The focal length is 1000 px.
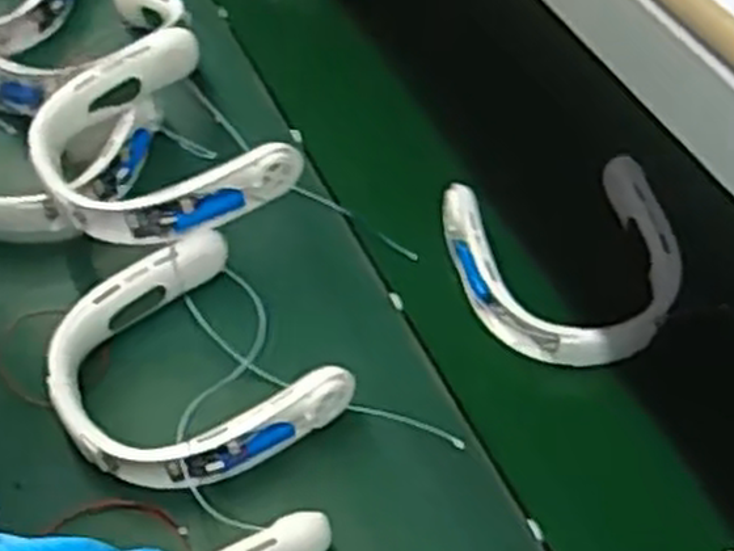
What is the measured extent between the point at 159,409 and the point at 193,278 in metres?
0.134

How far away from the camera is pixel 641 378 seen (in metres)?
0.932

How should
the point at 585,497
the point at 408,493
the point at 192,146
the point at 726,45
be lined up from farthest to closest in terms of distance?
the point at 192,146
the point at 585,497
the point at 408,493
the point at 726,45

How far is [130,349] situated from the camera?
0.876 meters

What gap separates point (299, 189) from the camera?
1.004 m

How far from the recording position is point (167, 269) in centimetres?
88.8

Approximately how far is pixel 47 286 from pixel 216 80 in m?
0.310

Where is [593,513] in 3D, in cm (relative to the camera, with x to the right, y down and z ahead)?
(21.7, 22.9, 94.1)

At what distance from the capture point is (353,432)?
81.6cm

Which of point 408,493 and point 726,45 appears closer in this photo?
point 726,45

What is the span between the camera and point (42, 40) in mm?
1175

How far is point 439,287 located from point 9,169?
0.456 m

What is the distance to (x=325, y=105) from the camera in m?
1.297

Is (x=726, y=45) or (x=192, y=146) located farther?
(x=192, y=146)

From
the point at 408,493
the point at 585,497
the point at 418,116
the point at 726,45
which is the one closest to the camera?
the point at 726,45

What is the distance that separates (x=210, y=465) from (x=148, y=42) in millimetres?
445

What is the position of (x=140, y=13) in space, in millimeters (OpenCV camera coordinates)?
(-250, -288, 1135)

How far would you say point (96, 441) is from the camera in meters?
0.761

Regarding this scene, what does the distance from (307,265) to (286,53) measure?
0.452 m

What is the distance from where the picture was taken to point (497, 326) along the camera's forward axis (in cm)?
89.5

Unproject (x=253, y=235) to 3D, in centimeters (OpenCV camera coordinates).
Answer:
(-10.8, -3.7, 95.9)

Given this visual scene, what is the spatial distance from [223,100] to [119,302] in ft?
1.020

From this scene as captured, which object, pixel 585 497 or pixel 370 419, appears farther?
pixel 585 497
